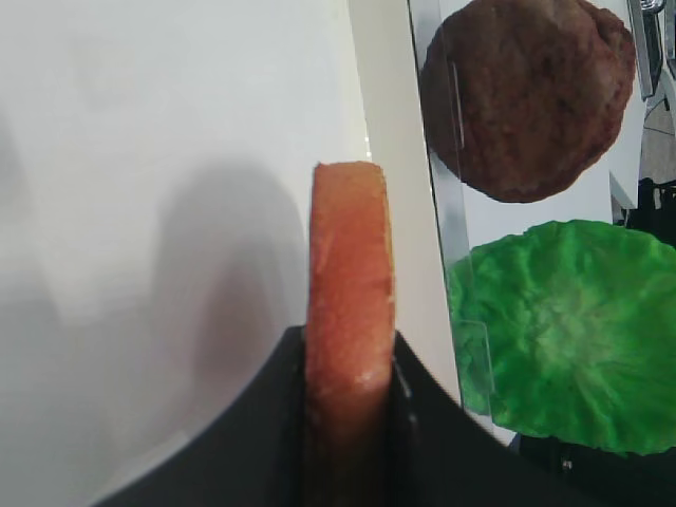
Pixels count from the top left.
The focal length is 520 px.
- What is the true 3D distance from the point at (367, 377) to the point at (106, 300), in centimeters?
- 8.5 centimeters.
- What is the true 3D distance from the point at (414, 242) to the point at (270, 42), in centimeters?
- 10.4 centimeters.
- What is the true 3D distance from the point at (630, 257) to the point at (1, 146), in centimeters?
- 23.4 centimeters.
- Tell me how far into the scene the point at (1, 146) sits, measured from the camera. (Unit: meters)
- 0.120 meters.
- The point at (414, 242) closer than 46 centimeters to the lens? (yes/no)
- Yes.
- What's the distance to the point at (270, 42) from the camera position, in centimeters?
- 18.1 centimeters.
